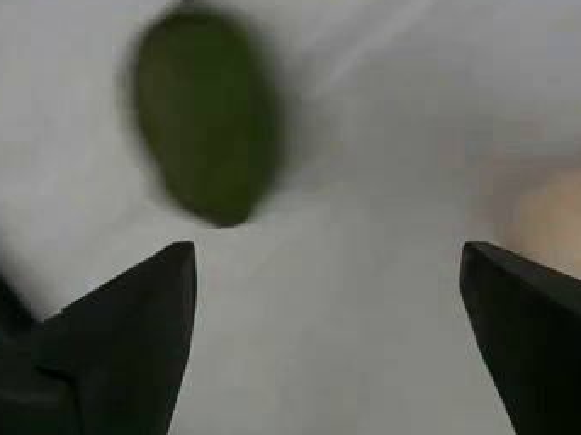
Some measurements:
What's the approach distance from the fingertips to the lime at 204,118 (m)? Return JSON.
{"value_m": 0.062}
Should the hand be moved left or right to match up with the lime at 204,118? Return JSON.
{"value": "left"}
In the wrist camera's image, what's the vertical gap between the lime at 204,118 and the gripper's pointing direction (m)? Return JSON. Use signs: + is down.
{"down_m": -0.017}
